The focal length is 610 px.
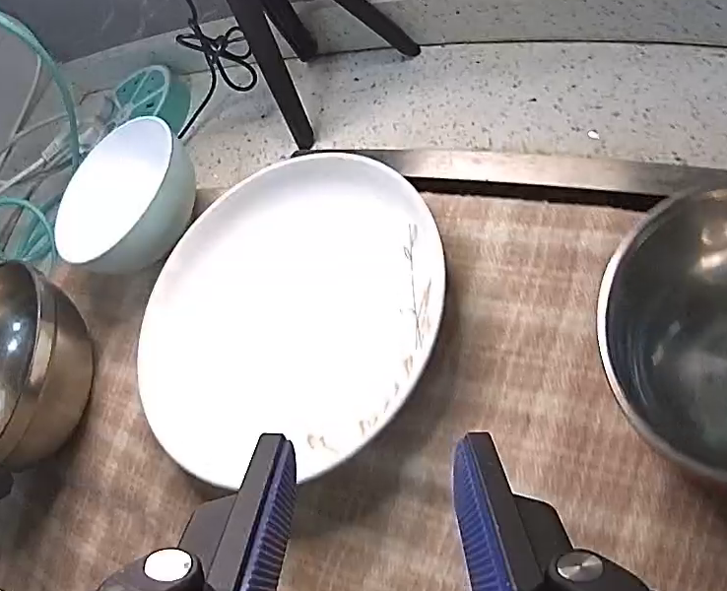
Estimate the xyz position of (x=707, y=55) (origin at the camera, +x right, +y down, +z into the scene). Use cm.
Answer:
(20.9, -14.6, 30.6)

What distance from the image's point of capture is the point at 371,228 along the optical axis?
0.313 meters

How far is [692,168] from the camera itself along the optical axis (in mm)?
282

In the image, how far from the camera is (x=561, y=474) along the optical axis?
0.225 meters

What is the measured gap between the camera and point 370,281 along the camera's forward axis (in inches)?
12.19

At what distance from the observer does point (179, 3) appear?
469 millimetres

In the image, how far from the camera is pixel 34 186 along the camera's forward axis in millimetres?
611

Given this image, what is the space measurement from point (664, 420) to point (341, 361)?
0.158 meters

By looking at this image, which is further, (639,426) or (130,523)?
(130,523)

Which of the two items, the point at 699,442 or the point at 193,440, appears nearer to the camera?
the point at 699,442

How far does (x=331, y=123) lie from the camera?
424 millimetres

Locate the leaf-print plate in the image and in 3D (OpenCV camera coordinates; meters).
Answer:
(292, 309), at (-0.039, 0.008, 0.327)

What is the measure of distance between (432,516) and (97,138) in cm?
45.1

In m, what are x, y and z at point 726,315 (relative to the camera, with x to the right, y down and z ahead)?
(0.138, 0.008, 0.202)

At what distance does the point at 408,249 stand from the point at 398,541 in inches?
5.44

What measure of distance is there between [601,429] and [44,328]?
0.298 meters

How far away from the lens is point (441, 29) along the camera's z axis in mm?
390

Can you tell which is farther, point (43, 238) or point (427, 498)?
point (43, 238)
